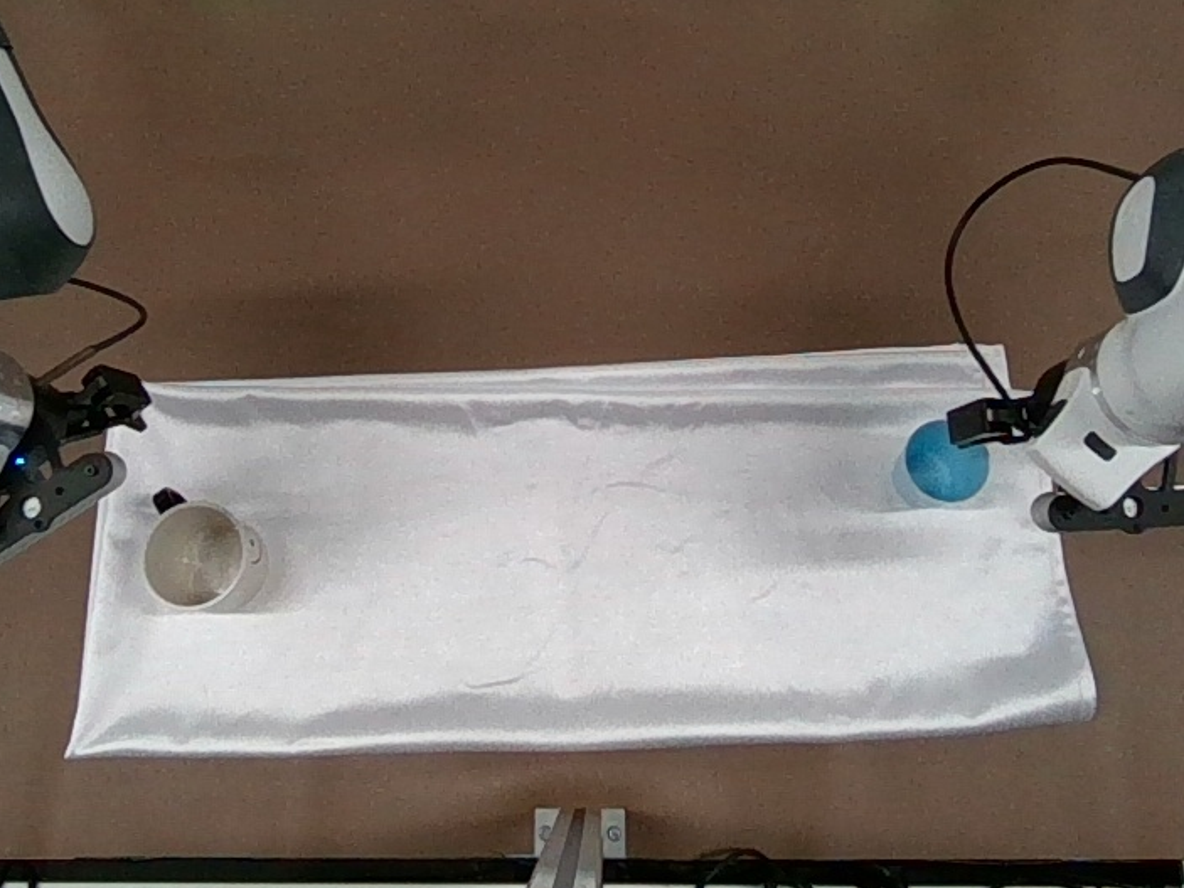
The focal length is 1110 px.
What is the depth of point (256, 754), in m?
0.98
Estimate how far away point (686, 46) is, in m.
1.22
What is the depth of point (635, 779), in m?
0.96
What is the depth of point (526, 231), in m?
1.15
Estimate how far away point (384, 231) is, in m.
1.16
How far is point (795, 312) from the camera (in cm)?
111.3
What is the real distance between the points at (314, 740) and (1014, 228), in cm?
84.2
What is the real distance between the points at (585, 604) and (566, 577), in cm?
3.0
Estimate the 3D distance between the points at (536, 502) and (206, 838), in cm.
40.6
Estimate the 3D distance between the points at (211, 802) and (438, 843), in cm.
20.4
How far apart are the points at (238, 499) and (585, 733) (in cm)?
39.0
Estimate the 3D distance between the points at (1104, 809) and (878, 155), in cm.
64.5
